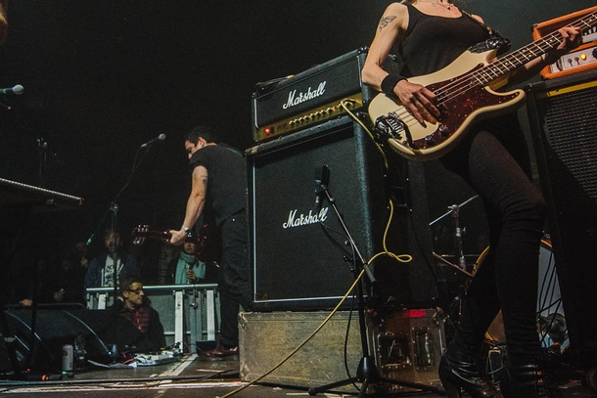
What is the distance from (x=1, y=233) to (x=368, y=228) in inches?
116

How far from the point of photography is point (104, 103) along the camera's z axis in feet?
37.4

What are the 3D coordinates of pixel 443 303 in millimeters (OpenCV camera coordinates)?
(807, 571, 3820)

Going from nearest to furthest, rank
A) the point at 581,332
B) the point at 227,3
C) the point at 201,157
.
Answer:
the point at 581,332 → the point at 201,157 → the point at 227,3

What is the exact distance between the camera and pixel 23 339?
5.00 metres

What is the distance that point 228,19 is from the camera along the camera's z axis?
9680 millimetres

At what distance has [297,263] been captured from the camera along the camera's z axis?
13.2 feet

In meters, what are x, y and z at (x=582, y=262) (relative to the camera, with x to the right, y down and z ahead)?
(1.35, 0.27, 3.27)

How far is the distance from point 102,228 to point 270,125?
802 centimetres

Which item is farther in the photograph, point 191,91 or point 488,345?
point 191,91

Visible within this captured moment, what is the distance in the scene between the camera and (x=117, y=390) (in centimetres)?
360

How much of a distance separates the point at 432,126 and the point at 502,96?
12.0 inches

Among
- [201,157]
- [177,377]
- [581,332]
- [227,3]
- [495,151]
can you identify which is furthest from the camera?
[227,3]

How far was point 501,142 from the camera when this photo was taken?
2743 mm

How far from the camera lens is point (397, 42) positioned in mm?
3012

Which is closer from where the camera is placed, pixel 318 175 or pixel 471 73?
pixel 471 73

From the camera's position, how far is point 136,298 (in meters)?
7.83

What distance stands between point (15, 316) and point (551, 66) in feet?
15.6

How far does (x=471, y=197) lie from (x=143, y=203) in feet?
23.3

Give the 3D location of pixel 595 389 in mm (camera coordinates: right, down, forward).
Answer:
(1302, 821, 3138)

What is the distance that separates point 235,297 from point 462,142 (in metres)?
4.01

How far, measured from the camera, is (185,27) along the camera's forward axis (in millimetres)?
9820

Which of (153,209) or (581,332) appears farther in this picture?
(153,209)
